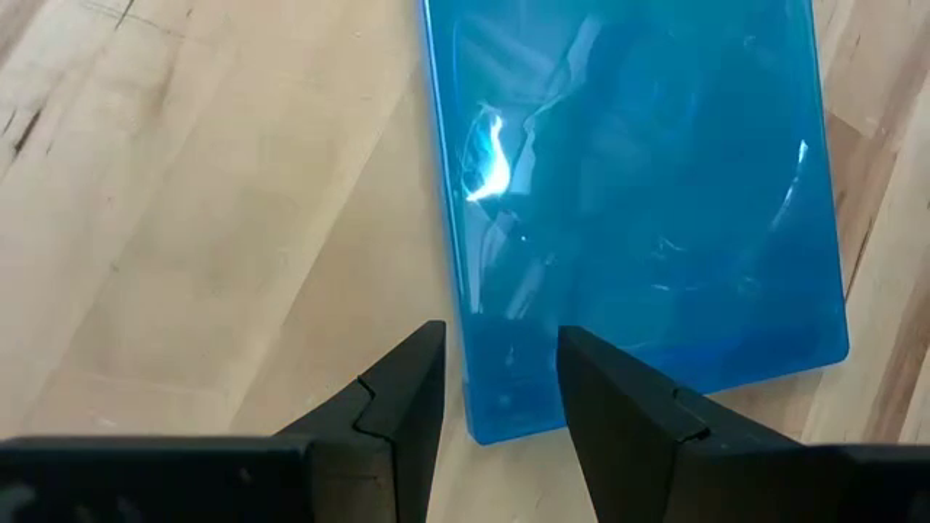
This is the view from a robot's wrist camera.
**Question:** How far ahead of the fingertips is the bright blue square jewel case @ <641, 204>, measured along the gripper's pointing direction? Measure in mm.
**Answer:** That'd be 48 millimeters.

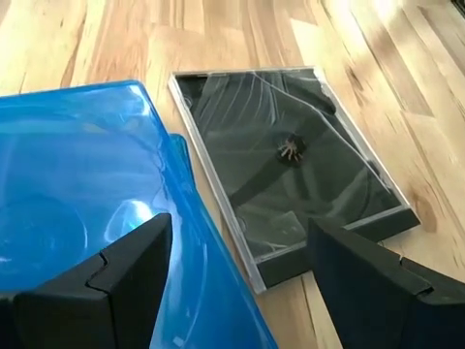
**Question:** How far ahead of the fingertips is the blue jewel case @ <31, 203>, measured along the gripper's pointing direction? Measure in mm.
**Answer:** That'd be 28 millimeters.

